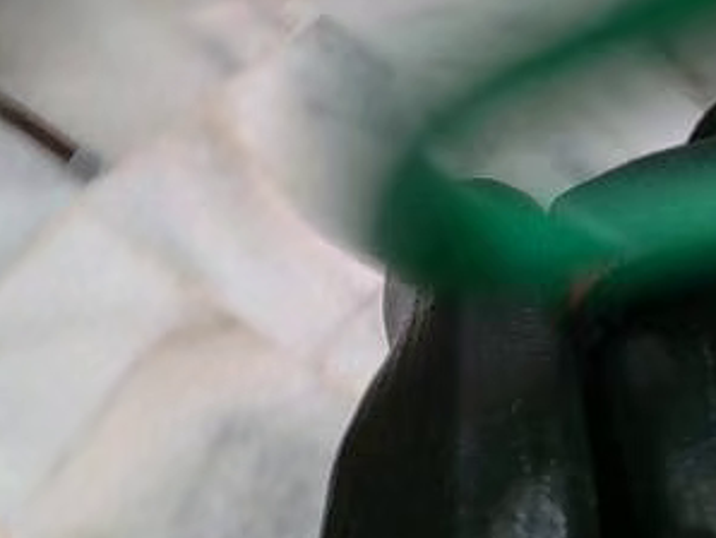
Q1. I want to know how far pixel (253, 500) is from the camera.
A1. 807 millimeters

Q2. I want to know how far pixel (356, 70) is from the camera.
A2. 1044 millimeters

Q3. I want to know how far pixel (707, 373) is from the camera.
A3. 60 millimeters

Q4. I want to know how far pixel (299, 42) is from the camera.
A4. 1057 millimeters

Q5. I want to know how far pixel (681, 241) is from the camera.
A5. 64 millimeters

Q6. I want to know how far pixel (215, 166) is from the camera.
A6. 960 millimeters

